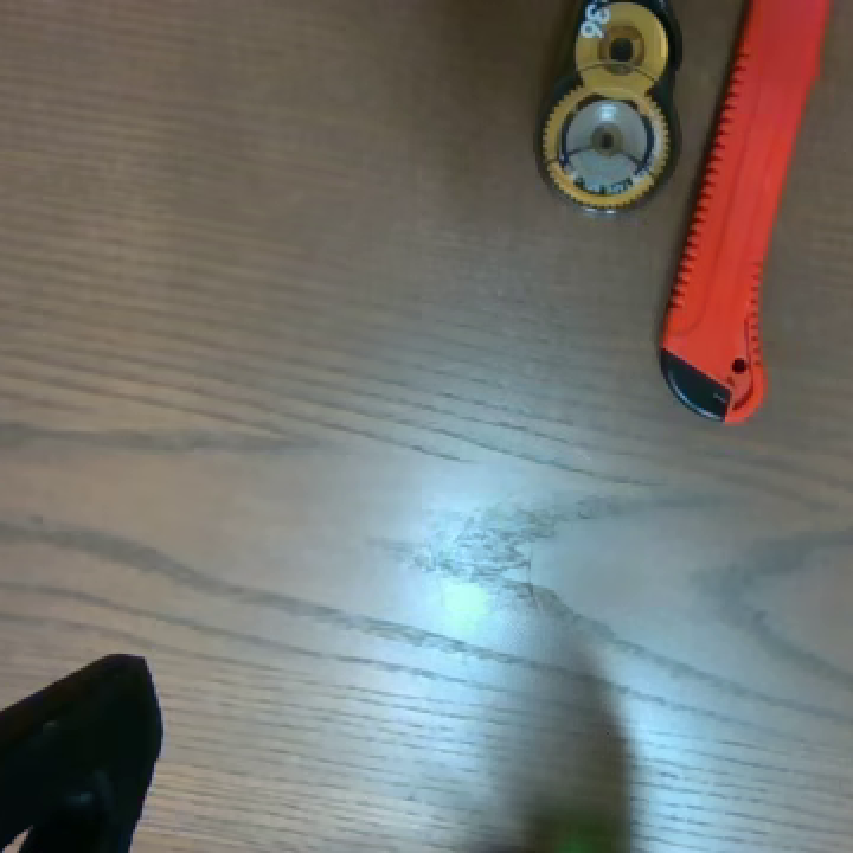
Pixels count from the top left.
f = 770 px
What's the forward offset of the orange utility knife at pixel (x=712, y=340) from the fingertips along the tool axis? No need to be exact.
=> About 0.17 m
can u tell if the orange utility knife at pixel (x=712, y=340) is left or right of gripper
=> Right
